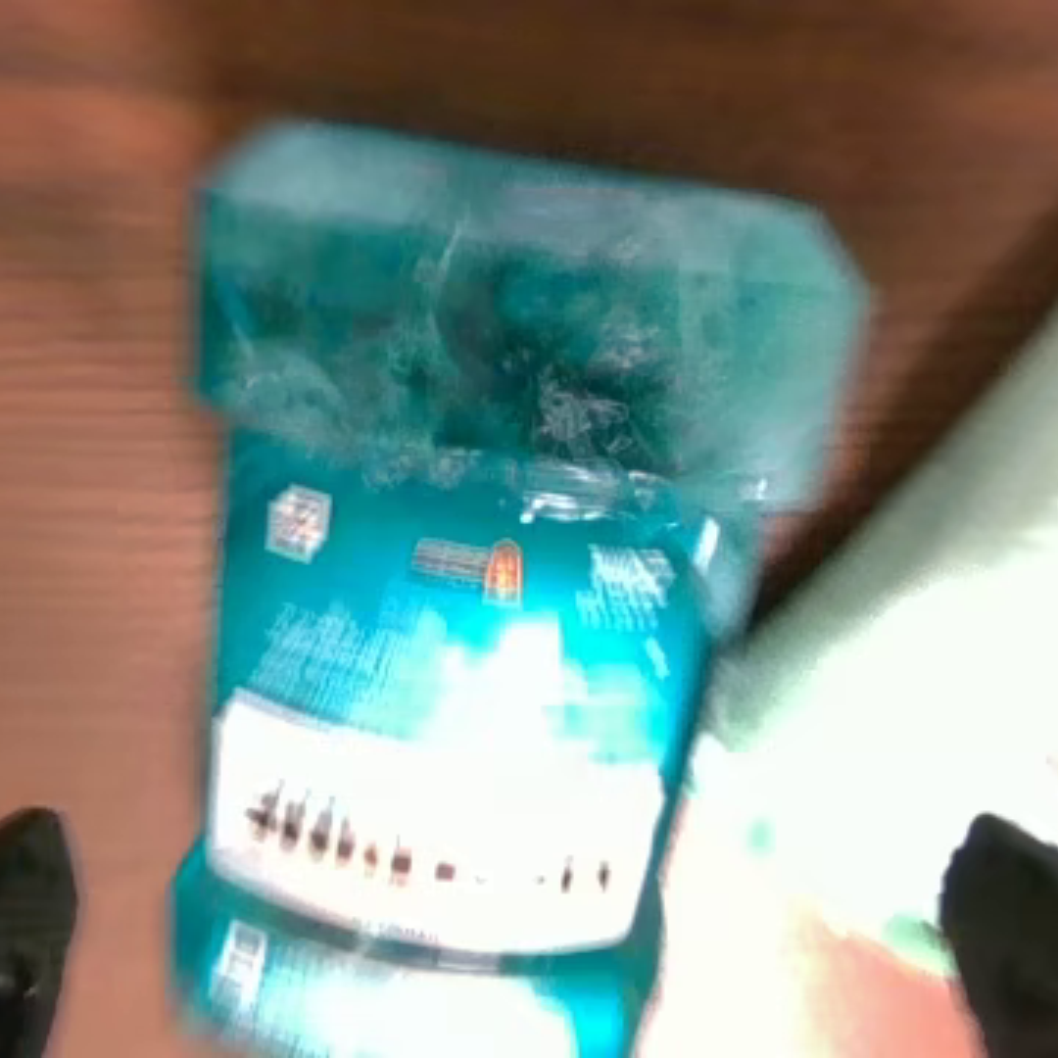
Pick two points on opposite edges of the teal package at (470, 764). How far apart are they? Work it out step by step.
Actual span ≈ 6.1 cm
Opposite edges: (212, 731), (675, 791)
Apparent span = sqrt((675 - 212)^2 + (791 - 731)^2) = 467 px
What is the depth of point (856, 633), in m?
0.123
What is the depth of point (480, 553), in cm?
10.9
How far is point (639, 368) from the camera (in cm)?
10.1
